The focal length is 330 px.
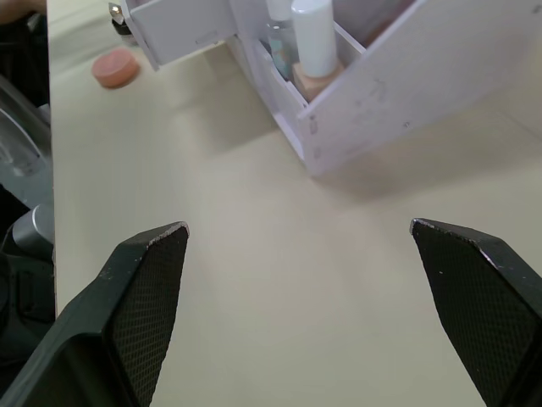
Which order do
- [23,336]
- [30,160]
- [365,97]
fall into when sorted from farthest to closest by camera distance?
[30,160]
[23,336]
[365,97]

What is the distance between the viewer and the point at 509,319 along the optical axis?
2.43 inches

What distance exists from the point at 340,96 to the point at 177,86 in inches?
9.18

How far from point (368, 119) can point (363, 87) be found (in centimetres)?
3.2

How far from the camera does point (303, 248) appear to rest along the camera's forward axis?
24.3 centimetres

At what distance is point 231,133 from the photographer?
0.32 meters

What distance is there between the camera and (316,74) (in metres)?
0.22

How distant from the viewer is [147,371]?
6.9cm

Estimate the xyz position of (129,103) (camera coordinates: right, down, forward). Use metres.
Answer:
(-0.165, -0.114, 0.384)

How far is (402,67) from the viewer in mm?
220

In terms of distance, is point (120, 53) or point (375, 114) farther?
point (120, 53)

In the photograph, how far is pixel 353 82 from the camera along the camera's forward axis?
8.39 inches

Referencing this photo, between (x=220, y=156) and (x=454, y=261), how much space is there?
0.25 meters

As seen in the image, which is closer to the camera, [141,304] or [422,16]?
[141,304]

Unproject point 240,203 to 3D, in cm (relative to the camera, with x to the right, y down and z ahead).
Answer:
(-2.5, 0.1, 27.6)

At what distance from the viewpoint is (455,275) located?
0.261 feet

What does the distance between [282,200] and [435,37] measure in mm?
154

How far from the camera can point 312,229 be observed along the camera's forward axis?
0.25 meters

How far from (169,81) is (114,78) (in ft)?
0.23

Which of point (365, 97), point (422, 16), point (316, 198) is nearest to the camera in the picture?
point (422, 16)

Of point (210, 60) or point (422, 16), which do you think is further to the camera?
point (210, 60)

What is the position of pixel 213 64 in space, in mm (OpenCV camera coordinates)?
(-67, -160, 388)

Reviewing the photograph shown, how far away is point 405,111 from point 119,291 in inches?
9.84
